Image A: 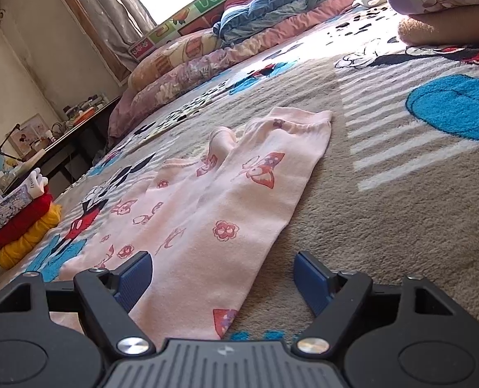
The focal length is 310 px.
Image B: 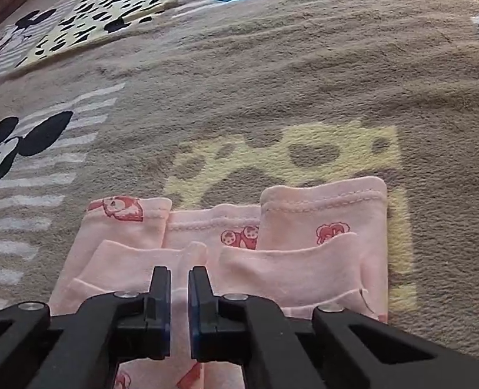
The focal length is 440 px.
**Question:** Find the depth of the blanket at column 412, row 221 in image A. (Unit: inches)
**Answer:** 4.9 in

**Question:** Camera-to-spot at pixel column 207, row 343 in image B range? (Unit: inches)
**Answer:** 3.6 in

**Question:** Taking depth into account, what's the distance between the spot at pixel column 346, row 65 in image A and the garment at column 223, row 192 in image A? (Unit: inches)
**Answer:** 11.2 in

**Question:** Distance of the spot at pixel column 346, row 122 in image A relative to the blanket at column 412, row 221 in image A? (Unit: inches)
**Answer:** 5.4 in

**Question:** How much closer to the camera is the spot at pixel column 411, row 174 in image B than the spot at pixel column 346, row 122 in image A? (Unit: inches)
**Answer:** 1.4 in

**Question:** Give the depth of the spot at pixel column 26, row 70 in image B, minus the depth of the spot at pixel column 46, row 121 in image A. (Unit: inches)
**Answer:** -58.1 in

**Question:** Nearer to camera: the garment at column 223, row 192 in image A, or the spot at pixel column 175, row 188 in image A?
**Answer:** the garment at column 223, row 192 in image A

